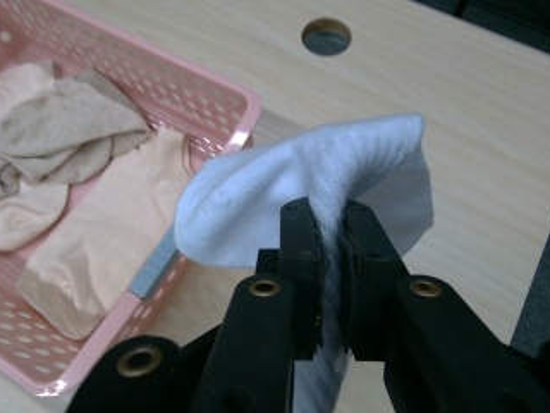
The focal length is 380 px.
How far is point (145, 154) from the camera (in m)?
0.319
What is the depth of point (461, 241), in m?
0.294
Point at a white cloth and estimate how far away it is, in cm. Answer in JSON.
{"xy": [85, 264], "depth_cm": 28.5}
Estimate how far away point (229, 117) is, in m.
0.283
